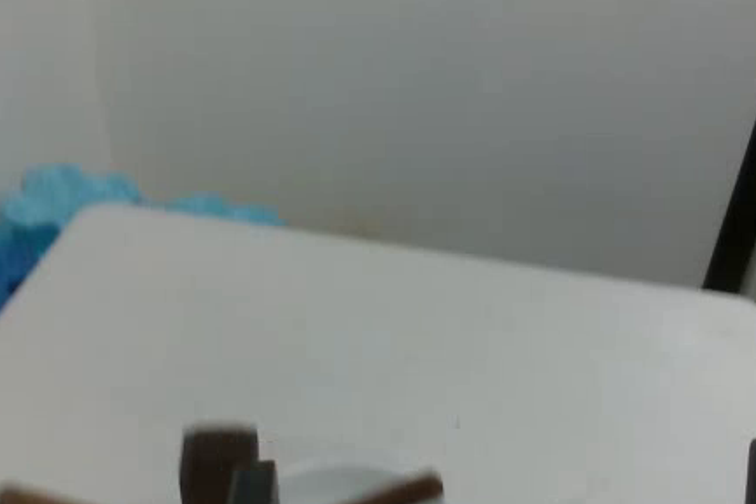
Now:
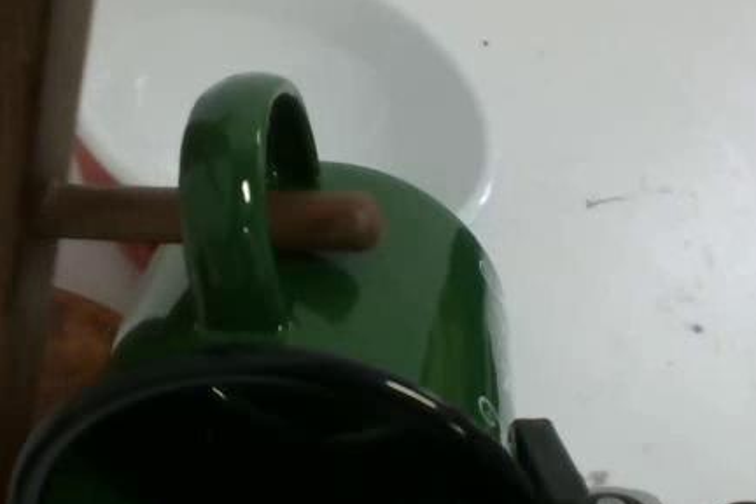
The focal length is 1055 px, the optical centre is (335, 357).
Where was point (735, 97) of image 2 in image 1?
[637, 386]
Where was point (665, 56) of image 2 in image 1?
[579, 376]
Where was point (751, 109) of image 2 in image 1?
[650, 391]
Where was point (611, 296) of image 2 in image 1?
out of view
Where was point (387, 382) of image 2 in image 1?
out of view
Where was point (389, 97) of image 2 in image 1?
out of view
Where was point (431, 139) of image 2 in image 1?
out of view
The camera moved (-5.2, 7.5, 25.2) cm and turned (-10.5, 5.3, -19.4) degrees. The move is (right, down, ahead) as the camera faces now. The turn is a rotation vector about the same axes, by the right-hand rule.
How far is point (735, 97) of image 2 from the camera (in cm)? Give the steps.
Match in image 1: (637, 386)
Lens distortion: small
Corrected for the turn = (637, 386) rotated by (10.5, -5.3, 19.4) degrees = (542, 278)
Parallax in x = 542 - 735 = -193 px
Pixels from centre = 542 - 335 = 207 px
Depth = (focal length * move right - pixels from centre * move ahead) / parallax = (1055 * (-5.2) - 207 * 25.2) / (-193) = (-5486 - 5216.4) / (-193) = -10702.4 / (-193) = 55.5 cm
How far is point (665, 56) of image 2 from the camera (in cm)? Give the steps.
Match in image 1: (579, 376)
Lens distortion: small
Corrected for the turn = (579, 376) rotated by (10.5, -5.3, 19.4) degrees = (493, 249)
Parallax in y = 249 - 56 = 193 px
Pixels from centre = 249 - 357 = -108 px
Depth = (focal length * move down - pixels from centre * move ahead) / parallax = (1055 * 7.5 - (-108) * 25.2) / 193 = (7912.5 - (-2721.6)) / 193 = 10634.1 / 193 = 55.1 cm
